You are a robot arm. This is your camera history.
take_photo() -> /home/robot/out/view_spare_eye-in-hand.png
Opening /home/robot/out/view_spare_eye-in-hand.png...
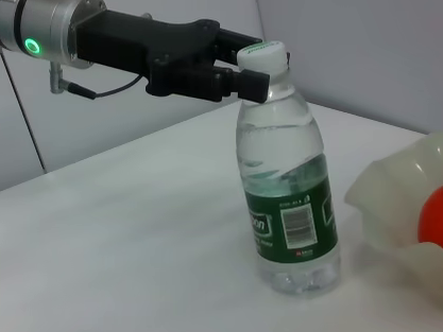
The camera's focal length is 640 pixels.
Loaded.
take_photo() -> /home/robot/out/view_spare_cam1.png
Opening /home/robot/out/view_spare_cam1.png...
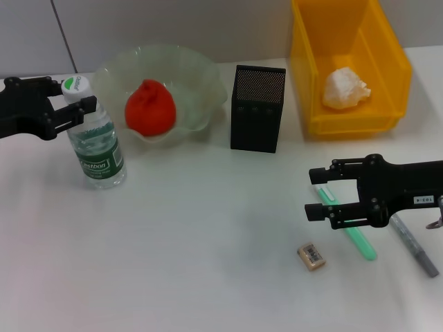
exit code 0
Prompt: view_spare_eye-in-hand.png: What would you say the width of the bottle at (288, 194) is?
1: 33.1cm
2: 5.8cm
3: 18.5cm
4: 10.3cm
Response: 2: 5.8cm

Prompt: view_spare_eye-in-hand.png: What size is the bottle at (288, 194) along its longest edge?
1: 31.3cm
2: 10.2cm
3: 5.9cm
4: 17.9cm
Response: 4: 17.9cm

